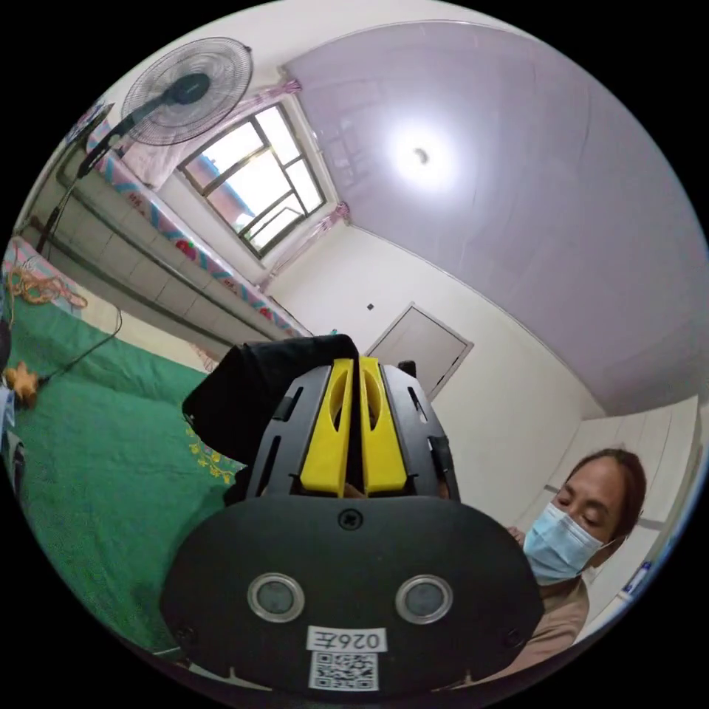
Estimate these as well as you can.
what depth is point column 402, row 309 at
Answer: I'd estimate 2.97 meters.
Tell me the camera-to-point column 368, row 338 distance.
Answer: I'd estimate 2.97 meters.
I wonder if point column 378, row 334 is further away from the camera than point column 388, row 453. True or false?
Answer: True
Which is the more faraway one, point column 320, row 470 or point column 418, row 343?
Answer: That would be point column 418, row 343.
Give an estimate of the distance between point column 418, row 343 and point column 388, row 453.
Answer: Somewhere around 2.82 meters.
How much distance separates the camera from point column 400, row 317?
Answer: Close to 2.94 meters.
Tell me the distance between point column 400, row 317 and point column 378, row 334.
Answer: approx 0.41 meters
